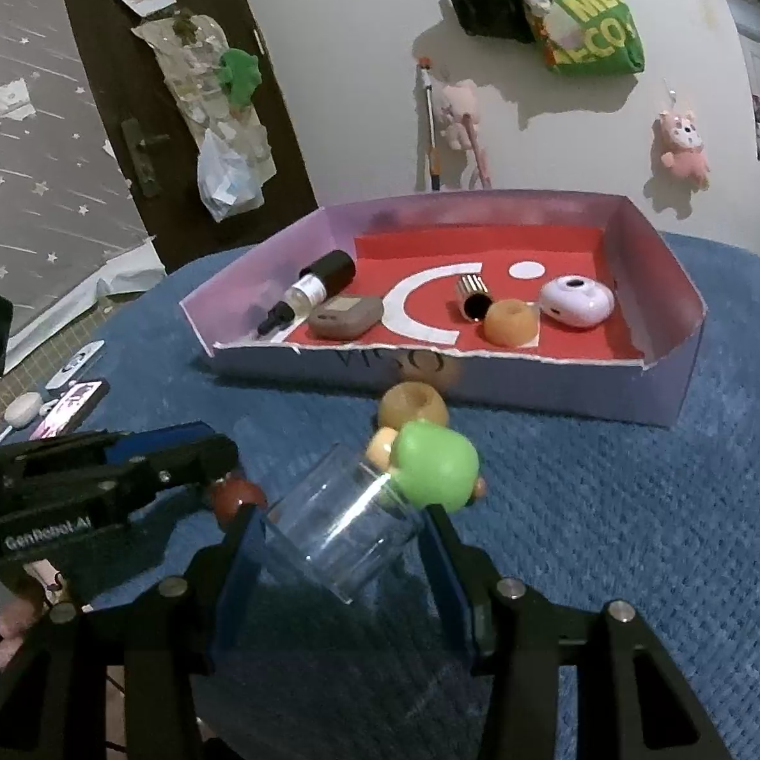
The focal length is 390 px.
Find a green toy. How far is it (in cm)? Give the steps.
Pixel: (436, 465)
Opposite edges: (391, 456), (477, 477)
Span in the image = sqrt((477 - 391)^2 + (477 - 456)^2) = 89 px
Real span: about 3.6 cm
Depth = focal length * real span / span in the image = 390 * 3.6 / 89 = 15.8 cm
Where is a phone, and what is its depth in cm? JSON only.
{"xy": [84, 395], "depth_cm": 34.4}
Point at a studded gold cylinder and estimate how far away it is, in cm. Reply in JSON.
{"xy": [472, 292], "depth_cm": 25.0}
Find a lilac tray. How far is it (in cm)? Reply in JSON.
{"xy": [659, 300], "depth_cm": 17.0}
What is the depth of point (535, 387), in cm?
17.2
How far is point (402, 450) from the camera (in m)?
0.151
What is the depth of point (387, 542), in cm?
11.5
